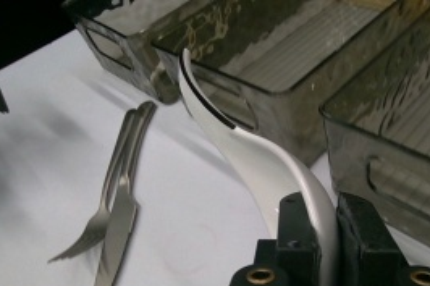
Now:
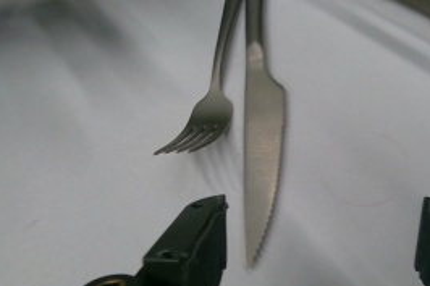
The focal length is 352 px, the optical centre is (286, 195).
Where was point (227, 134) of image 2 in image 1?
[107, 239]
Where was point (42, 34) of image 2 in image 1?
out of view
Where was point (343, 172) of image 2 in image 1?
[177, 253]
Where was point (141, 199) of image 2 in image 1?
out of view
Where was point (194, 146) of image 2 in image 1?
[86, 250]
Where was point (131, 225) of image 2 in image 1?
out of view
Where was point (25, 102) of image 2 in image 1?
out of view
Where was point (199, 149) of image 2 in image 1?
[89, 252]
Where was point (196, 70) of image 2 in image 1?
[90, 195]
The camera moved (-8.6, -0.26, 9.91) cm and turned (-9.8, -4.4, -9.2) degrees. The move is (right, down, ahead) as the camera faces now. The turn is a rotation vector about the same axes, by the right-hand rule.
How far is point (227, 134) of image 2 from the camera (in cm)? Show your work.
In image 1: (107, 239)
Lens distortion: small
With the camera's turn undone = (107, 239) rotated by (9.8, 4.4, 9.2) degrees = (140, 152)
Shift in x = 140 - 227 = -87 px
Pixels from centre = 140 - 286 = -146 px
Depth = (focal length · move right - pixels from centre · move ahead) / shift = (352 · (-8.6) - (-146) · 9.91) / (-87) = (-3027.2 - (-1446.86)) / (-87) = -1580.34 / (-87) = 18.2 cm
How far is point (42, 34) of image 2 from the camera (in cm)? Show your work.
In image 1: out of view, so can't triangulate
Depth by eye ≈ 25.5 cm
